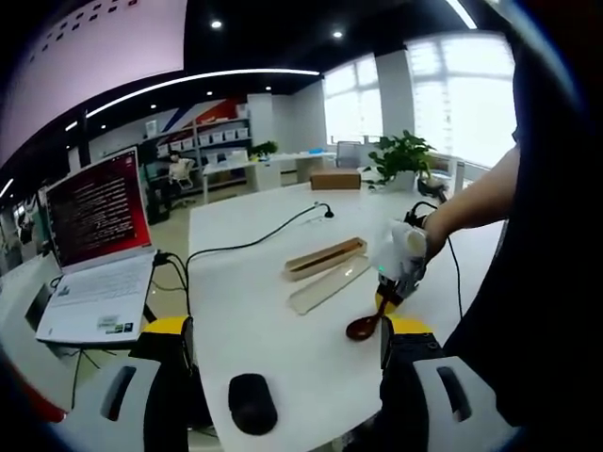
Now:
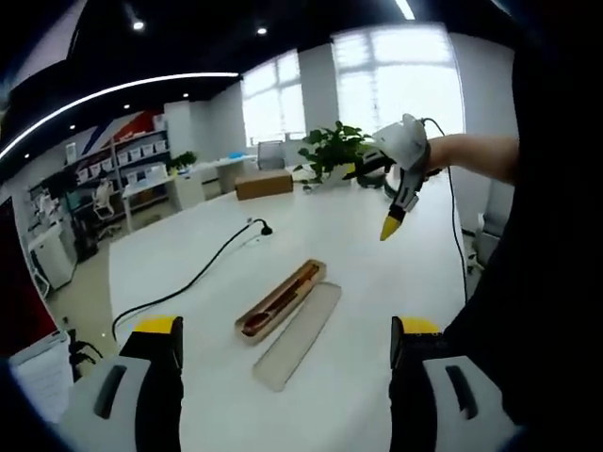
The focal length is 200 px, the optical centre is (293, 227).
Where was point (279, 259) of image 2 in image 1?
[333, 235]
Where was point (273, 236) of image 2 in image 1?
[334, 220]
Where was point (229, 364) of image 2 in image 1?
[273, 292]
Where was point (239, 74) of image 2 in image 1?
[320, 73]
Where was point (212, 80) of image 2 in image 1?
[293, 76]
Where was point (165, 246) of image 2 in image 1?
[243, 214]
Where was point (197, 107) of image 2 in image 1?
[279, 101]
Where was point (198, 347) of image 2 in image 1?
[254, 278]
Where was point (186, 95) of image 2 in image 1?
[268, 88]
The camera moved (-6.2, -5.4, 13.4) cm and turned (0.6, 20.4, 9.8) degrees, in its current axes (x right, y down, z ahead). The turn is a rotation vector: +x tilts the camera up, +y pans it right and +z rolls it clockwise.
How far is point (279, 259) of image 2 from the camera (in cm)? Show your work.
Same point in image 1: (333, 235)
Lens distortion: small
Without the rotation = (333, 235) rotated by (-0.6, -20.4, -9.8) degrees = (262, 236)
Parallax in y = 236 - 259 = -23 px
Pixels from centre = 236 - 227 = 9 px
Depth = (focal length * move down - pixels from centre * move ahead) / parallax = (200 * (-5.4) - 9 * 13.4) / (-23) = (-1080 - 120.6) / (-23) = -1200.6 / (-23) = 52.2 cm
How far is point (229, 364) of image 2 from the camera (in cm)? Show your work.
Same point in image 1: (273, 292)
Lens distortion: too large to triangulate
Depth ≈ 25.2 cm
